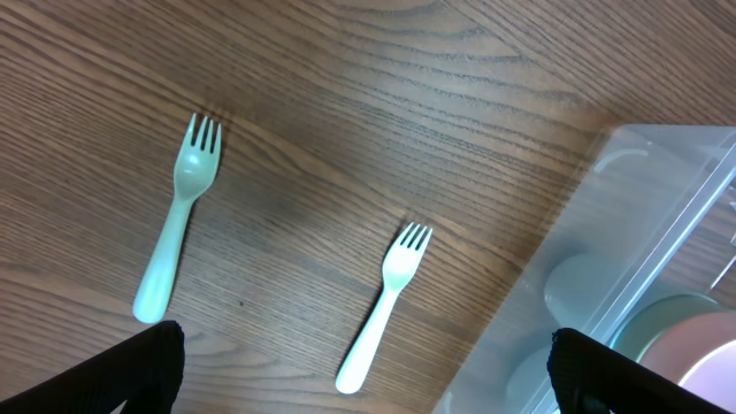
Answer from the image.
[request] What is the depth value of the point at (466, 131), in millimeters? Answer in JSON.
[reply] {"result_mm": 254}
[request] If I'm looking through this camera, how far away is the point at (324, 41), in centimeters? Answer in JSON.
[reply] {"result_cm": 22.9}
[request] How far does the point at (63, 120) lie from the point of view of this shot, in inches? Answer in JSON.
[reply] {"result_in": 9.0}
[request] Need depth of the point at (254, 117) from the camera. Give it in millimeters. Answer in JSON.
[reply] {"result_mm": 239}
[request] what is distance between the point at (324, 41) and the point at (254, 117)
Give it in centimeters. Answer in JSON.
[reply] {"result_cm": 6.5}
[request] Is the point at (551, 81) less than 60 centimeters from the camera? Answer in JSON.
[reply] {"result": true}
